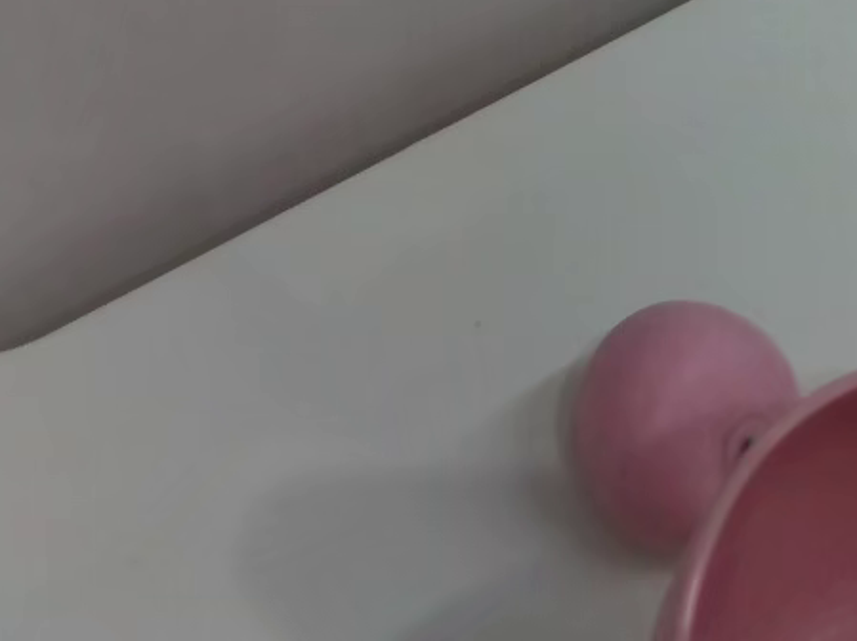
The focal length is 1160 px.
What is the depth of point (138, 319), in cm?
39.1
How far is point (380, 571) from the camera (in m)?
0.329
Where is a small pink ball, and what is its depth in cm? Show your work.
Position in the image: (670, 424)
Edges: (593, 506), (741, 319)
Size in the image = sqrt((741 - 593)**2 + (506 - 319)**2) = 238 px
True size ~ 6.5 cm
Distance = focal length * true size / size in the image = 1160 * 6.5 / 238 = 31.7 cm
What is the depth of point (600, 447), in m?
0.308
